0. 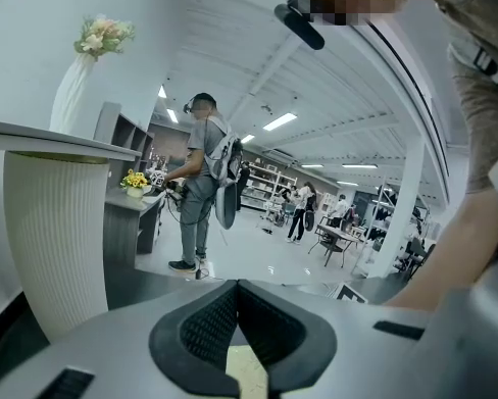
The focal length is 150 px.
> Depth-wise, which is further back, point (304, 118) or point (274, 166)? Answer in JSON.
{"estimate": "point (274, 166)"}
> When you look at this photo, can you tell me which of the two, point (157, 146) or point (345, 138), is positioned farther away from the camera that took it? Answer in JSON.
{"estimate": "point (157, 146)"}
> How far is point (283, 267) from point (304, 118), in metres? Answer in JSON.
{"estimate_m": 3.29}
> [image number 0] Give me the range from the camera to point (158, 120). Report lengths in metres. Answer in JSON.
{"estimate_m": 4.12}
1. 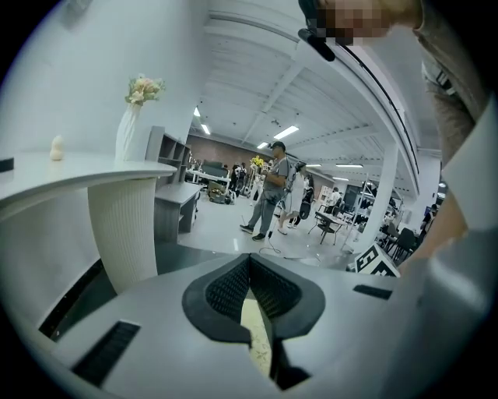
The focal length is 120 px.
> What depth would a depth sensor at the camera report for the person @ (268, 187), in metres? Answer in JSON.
{"estimate_m": 1.88}
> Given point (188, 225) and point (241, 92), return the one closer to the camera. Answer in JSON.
{"estimate": "point (188, 225)"}
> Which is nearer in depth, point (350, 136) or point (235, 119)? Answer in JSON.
{"estimate": "point (350, 136)"}
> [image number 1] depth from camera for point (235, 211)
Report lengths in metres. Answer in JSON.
{"estimate_m": 3.39}
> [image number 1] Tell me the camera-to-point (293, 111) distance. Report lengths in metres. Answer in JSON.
{"estimate_m": 2.42}
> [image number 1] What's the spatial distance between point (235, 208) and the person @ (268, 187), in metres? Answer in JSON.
{"estimate_m": 1.88}
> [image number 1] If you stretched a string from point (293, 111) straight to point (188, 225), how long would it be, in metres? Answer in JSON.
{"estimate_m": 3.36}
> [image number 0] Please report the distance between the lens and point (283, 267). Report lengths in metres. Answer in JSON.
{"estimate_m": 2.22}
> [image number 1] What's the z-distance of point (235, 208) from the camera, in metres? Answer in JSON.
{"estimate_m": 3.55}
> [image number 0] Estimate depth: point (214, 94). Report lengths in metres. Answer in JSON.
{"estimate_m": 3.21}
